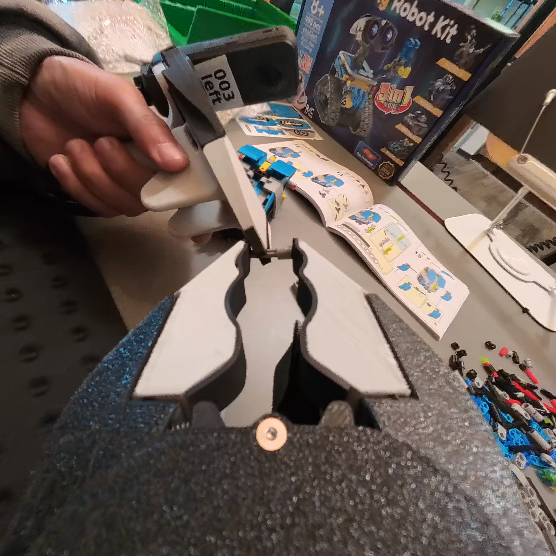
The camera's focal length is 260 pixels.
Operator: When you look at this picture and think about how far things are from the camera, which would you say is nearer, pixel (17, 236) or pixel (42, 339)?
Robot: Pixel (42, 339)
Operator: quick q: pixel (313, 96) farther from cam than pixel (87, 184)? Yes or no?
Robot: Yes
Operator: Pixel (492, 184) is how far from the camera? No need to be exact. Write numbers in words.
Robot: Two hundred ninety-three centimetres
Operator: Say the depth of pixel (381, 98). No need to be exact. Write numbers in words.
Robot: Forty-two centimetres
